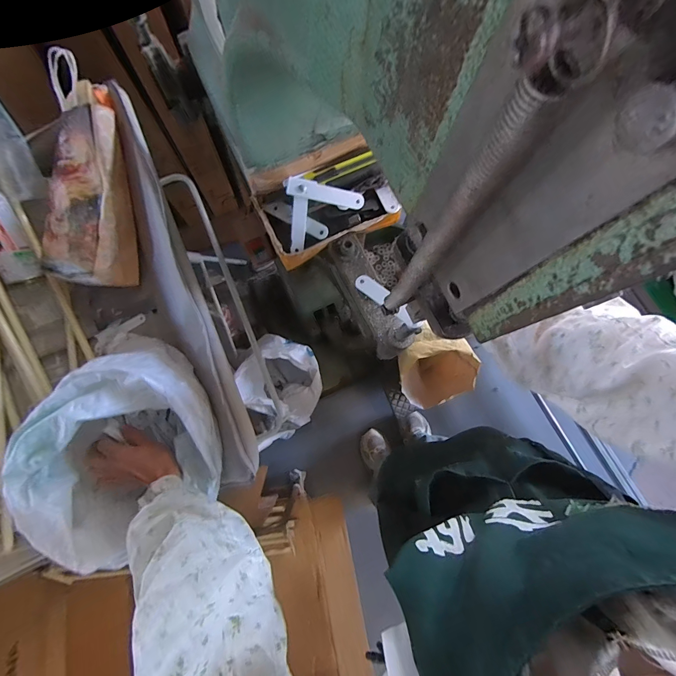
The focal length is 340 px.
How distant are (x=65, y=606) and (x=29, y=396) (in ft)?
3.109

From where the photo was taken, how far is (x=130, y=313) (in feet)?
2.170

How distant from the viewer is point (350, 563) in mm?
1125

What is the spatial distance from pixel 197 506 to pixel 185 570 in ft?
0.268

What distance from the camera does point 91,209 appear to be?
55.7 centimetres

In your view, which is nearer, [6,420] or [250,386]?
[6,420]

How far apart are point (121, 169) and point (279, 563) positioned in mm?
1119

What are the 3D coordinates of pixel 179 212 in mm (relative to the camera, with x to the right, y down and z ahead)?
(-550, -437, 1165)

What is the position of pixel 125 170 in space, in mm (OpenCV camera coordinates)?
(-384, -303, 605)

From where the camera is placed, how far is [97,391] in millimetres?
452

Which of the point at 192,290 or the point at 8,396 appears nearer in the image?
the point at 192,290

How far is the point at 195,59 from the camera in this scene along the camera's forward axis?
1.436ft

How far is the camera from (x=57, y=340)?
2.212 ft

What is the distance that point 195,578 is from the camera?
35.4 cm

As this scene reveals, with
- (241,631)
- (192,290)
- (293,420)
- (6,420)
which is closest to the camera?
(241,631)

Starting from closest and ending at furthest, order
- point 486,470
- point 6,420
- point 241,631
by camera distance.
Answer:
point 241,631
point 486,470
point 6,420

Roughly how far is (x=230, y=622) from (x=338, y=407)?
39.93 inches

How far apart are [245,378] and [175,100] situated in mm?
726

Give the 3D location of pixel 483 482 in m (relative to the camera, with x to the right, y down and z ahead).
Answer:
(0.185, 0.184, 0.427)

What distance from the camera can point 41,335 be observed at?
648 mm

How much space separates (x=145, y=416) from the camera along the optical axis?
1.948 ft

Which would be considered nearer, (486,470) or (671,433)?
(671,433)

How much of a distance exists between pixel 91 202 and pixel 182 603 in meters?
0.596
